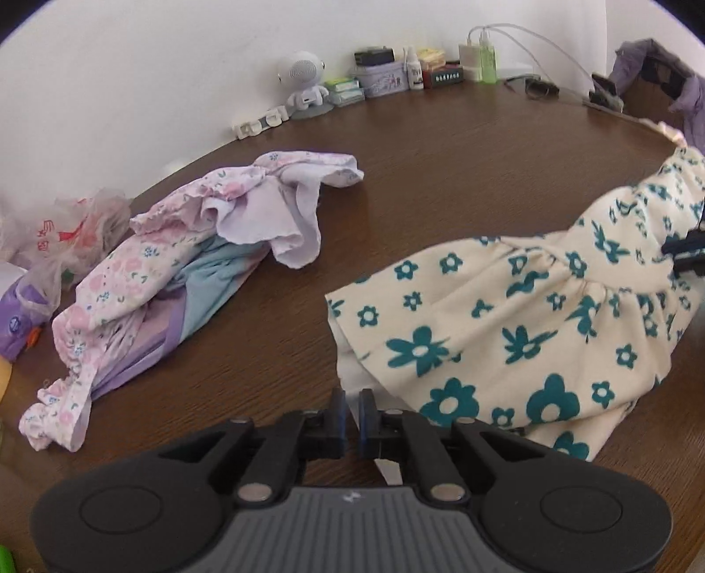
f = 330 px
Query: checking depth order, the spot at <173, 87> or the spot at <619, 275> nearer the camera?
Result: The spot at <619, 275> is closer.
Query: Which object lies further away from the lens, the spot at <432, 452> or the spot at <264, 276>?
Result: The spot at <264, 276> is the farther one.
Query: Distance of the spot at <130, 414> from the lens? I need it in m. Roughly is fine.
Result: 0.20 m, roughly.
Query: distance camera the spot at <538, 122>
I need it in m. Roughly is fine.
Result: Estimated at 0.48 m.
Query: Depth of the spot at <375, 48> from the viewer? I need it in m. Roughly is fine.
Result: Somewhere near 0.52 m.
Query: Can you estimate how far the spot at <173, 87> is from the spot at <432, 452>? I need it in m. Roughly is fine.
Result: About 0.65 m, straight-line.
